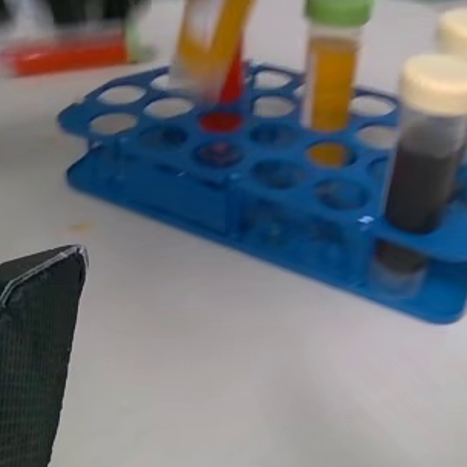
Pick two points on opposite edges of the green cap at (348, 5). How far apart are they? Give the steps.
Actual size: about 3.1 cm
Edges: (306, 5), (372, 5)
Apparent size = 372 - 306 = 66 px
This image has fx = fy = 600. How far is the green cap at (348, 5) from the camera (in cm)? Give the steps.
Depth = focal length * actual size / apparent size = 600 * 3.1 / 66 = 28.2 cm
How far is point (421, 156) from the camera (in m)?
0.24
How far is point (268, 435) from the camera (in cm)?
24.0
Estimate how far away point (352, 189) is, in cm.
29.5
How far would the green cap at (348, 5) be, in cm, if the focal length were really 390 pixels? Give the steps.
Depth = focal length * actual size / apparent size = 390 * 3.1 / 66 = 18.3 cm
